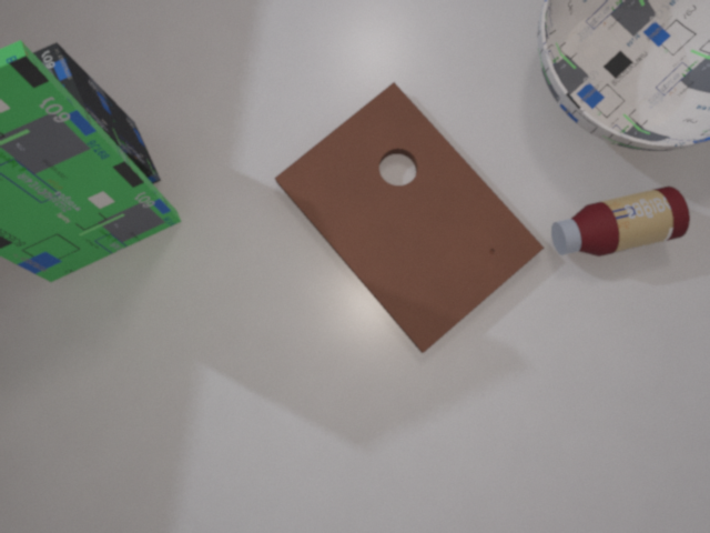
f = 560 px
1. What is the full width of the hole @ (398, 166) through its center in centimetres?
3.5 cm
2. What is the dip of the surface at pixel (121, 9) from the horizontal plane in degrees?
0°
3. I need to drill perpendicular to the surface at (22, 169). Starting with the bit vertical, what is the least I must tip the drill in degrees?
77°
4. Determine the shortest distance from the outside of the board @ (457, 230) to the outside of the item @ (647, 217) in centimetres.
1.1 cm
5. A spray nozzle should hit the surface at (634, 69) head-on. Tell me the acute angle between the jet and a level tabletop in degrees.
90°
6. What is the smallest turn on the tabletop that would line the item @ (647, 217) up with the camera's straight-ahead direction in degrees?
77°
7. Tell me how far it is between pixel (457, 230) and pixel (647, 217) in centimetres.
15.8 cm
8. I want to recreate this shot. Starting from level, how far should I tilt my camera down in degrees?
82°
